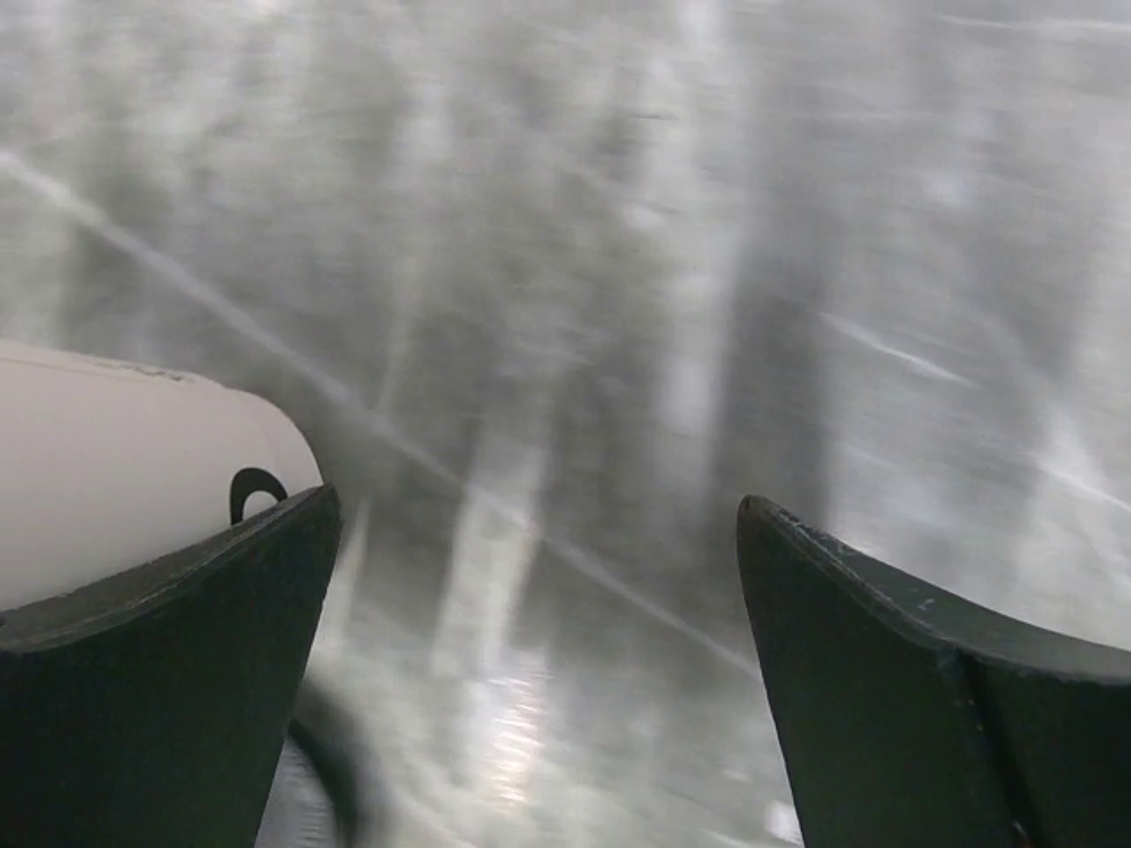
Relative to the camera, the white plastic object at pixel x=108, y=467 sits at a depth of 10.6 centimeters.
